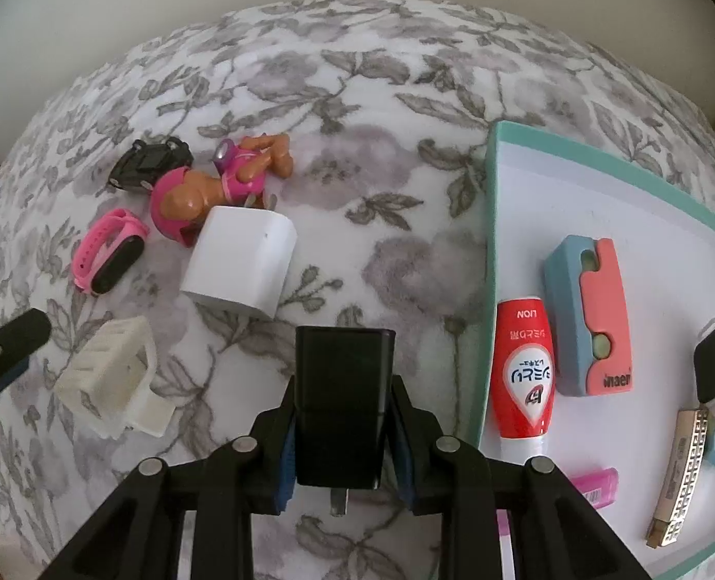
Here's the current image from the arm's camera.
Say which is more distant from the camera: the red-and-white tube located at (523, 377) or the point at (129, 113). The more distant is the point at (129, 113).
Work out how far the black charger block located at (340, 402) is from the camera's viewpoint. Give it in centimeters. Somewhere near 8.7cm.
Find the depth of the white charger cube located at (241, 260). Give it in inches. The camera is 4.8in from the white charger cube located at (241, 260).
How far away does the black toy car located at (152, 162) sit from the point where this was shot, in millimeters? Approximately 151mm.
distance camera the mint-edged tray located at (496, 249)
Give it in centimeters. Approximately 10.9cm.
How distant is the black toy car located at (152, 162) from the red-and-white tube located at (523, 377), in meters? About 0.219m.
